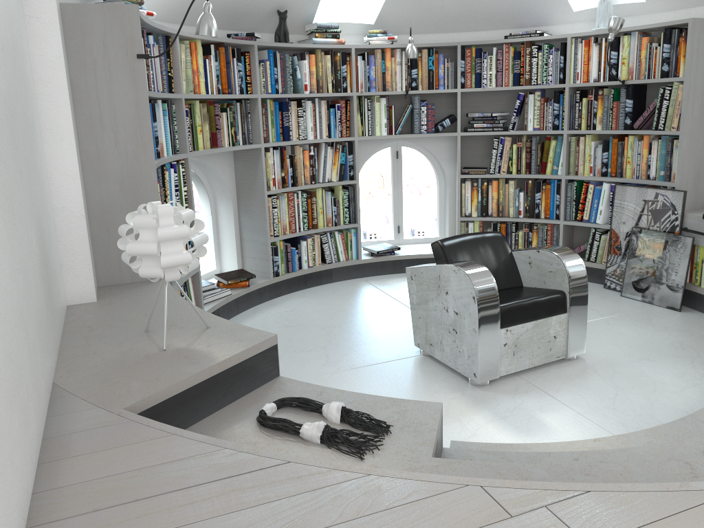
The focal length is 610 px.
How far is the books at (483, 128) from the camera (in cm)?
555.8
